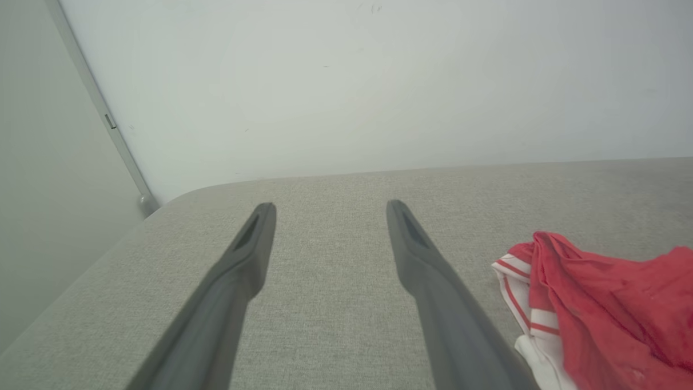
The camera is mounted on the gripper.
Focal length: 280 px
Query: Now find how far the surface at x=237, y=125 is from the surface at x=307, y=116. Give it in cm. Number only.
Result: 18.0
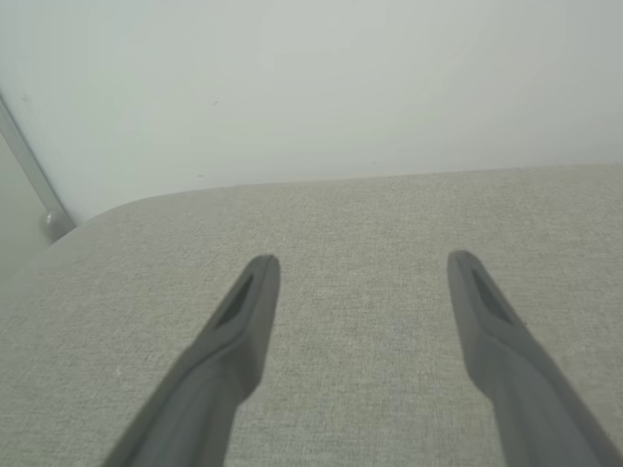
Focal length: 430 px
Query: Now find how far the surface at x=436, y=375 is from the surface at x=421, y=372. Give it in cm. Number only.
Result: 0.8
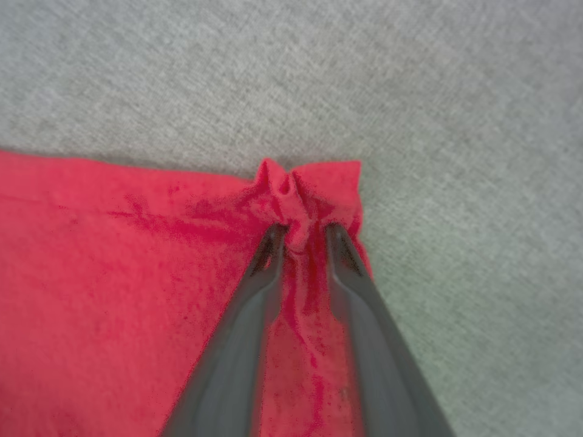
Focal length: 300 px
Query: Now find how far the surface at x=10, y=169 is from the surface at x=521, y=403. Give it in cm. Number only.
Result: 19.6
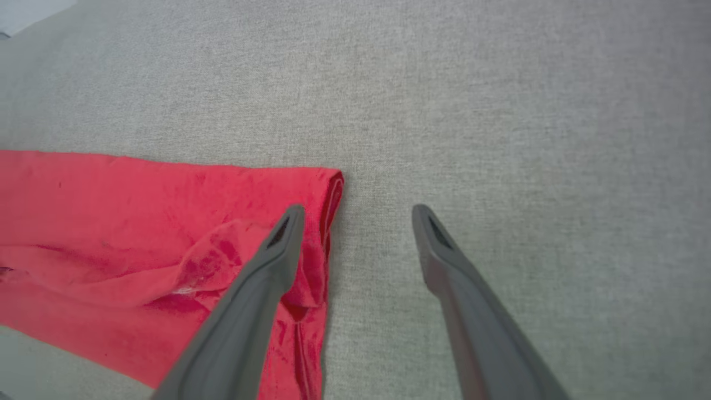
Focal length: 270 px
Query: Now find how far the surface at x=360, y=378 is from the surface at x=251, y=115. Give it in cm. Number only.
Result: 17.1
